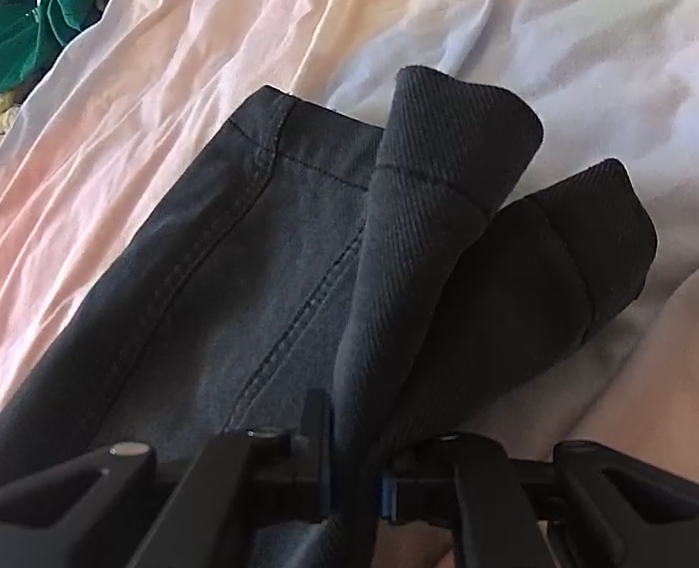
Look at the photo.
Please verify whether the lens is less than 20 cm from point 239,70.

no

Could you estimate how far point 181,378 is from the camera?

That's 23 cm.

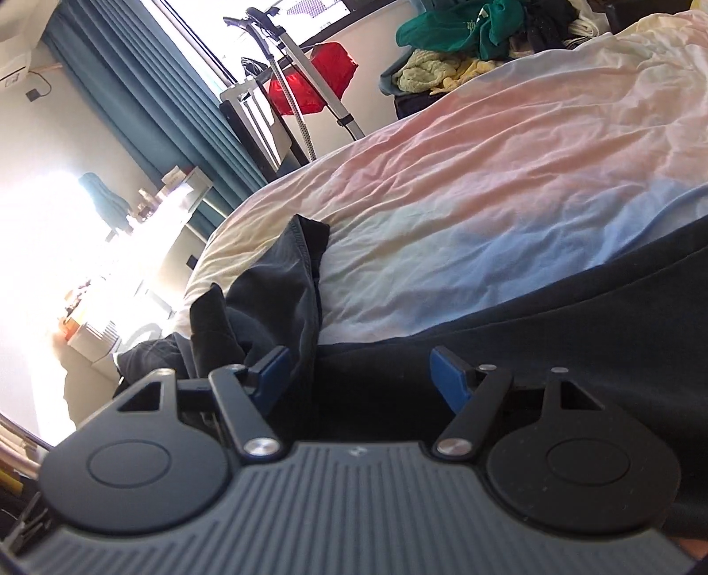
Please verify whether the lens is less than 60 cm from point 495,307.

yes

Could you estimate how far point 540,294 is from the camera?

That's 22 cm.

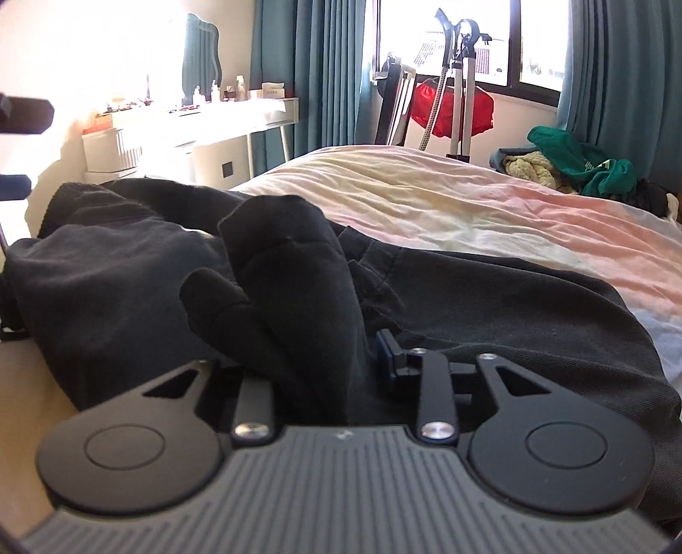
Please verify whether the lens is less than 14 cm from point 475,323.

no

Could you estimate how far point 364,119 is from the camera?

That's 172 cm.

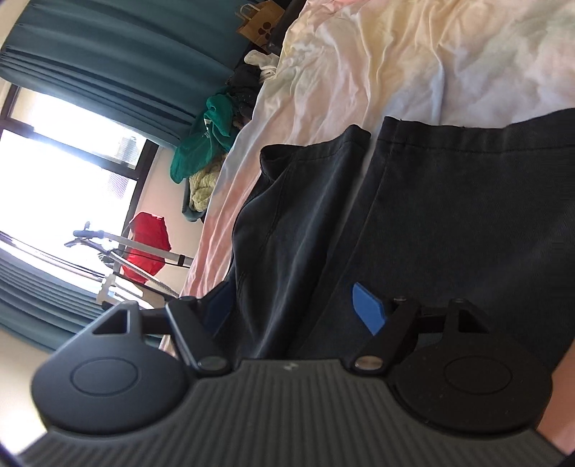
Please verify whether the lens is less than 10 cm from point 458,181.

no

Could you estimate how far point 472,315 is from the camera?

That's 7 cm.

